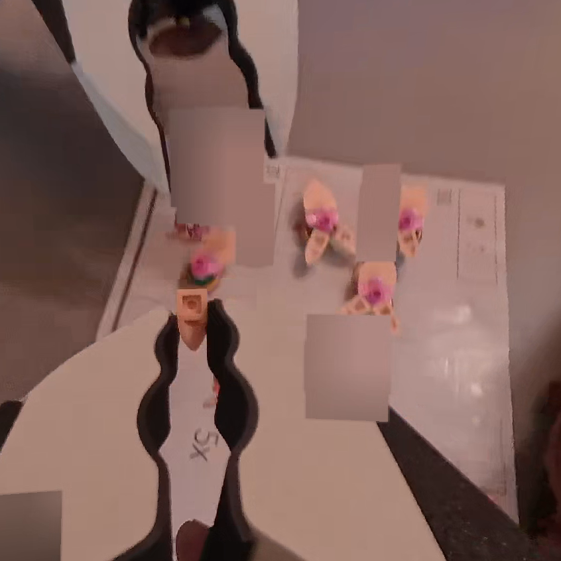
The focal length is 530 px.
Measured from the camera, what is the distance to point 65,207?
26.7 centimetres

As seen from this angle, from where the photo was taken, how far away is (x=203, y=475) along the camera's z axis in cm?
19.9

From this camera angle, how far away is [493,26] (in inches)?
14.59

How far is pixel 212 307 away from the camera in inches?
4.97

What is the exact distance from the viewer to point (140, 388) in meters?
0.092

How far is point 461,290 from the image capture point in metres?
0.260

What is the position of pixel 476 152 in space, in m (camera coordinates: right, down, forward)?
(0.099, -0.062, 0.310)

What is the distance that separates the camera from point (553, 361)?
243mm

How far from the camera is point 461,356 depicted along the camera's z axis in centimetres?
24.0

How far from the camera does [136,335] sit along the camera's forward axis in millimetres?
108
